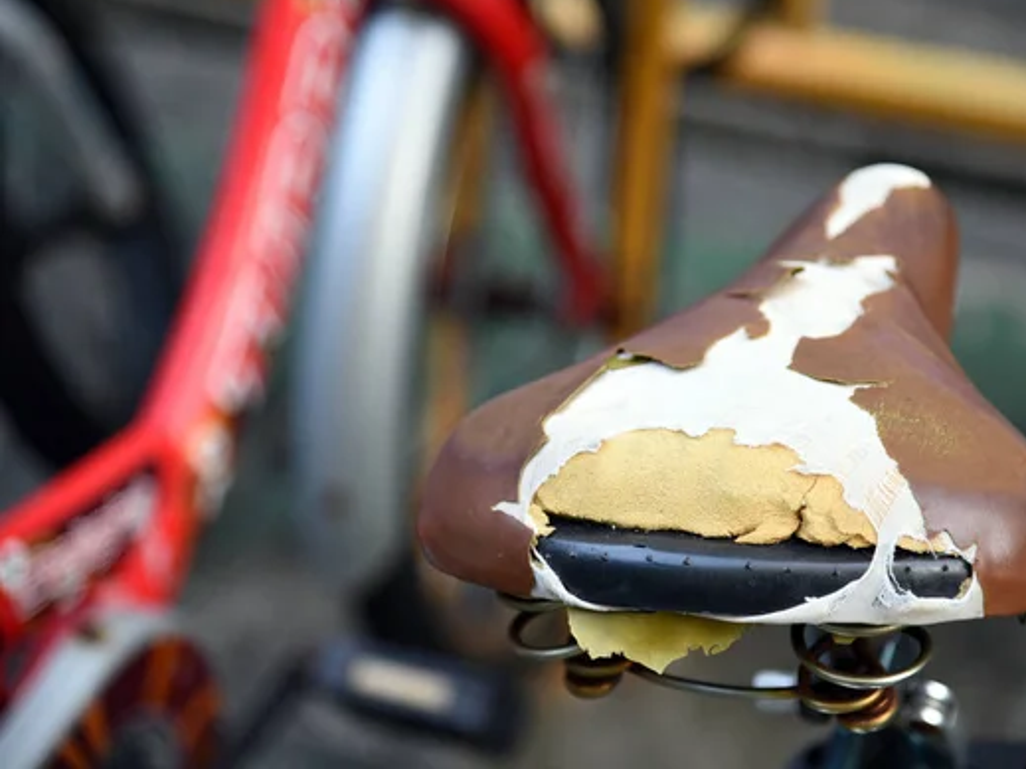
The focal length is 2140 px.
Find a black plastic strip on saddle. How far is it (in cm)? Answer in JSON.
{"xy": [720, 572], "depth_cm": 64.7}
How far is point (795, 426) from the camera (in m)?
0.682
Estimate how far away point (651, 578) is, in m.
0.648
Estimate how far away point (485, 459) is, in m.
0.710
